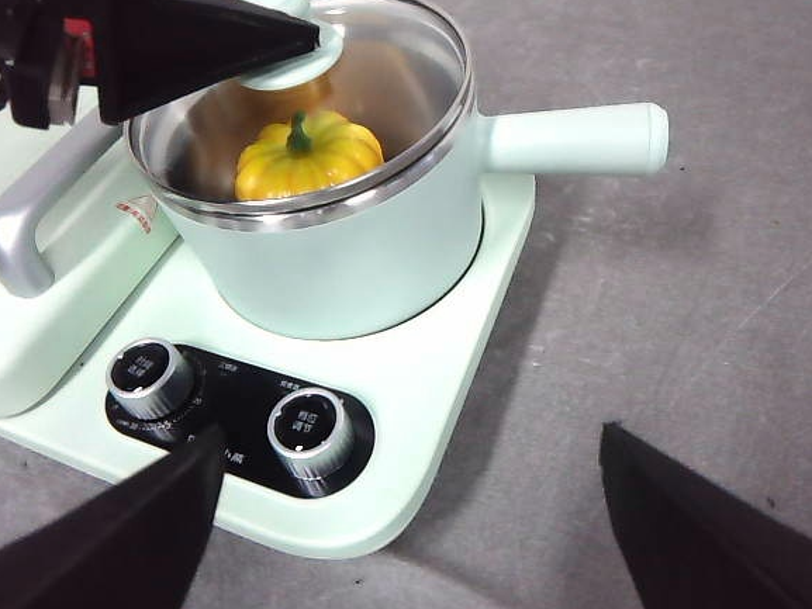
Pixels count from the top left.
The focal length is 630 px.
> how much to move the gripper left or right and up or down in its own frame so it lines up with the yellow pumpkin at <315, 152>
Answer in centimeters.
left by 4.6 centimeters and up by 2.5 centimeters
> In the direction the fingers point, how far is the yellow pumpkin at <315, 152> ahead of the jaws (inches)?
8.3 inches
